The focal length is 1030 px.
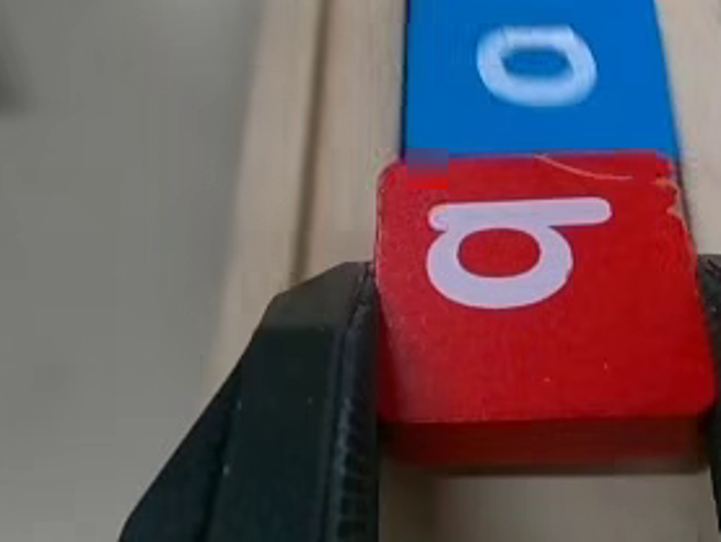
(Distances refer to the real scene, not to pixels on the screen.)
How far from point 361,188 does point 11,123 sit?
0.167ft

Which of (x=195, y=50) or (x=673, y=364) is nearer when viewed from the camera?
(x=673, y=364)

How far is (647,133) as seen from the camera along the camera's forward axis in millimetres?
120

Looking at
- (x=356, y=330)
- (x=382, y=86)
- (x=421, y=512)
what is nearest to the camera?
(x=356, y=330)

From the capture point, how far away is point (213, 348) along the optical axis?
12.1cm

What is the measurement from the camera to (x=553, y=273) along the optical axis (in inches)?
3.82

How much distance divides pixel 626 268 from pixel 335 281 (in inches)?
1.08

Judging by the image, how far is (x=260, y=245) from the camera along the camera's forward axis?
12.7 centimetres

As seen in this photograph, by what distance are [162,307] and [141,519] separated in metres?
0.06

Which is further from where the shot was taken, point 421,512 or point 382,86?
point 382,86

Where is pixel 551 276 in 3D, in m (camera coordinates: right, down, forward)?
(0.018, 0.000, 0.097)

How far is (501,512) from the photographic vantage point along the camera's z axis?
0.11 metres

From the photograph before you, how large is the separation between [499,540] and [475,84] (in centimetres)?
5.4

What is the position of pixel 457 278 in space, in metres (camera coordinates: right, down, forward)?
(0.009, 0.001, 0.098)

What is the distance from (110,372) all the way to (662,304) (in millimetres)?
64

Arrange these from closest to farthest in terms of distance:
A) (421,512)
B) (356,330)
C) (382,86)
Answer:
1. (356,330)
2. (421,512)
3. (382,86)

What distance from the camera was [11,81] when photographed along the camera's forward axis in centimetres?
14.6

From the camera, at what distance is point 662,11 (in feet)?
0.47

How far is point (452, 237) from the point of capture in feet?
0.33

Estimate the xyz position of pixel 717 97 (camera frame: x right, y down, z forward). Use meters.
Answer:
(0.048, -0.023, 0.134)

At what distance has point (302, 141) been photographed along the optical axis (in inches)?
5.24

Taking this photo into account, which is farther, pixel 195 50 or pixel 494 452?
pixel 195 50
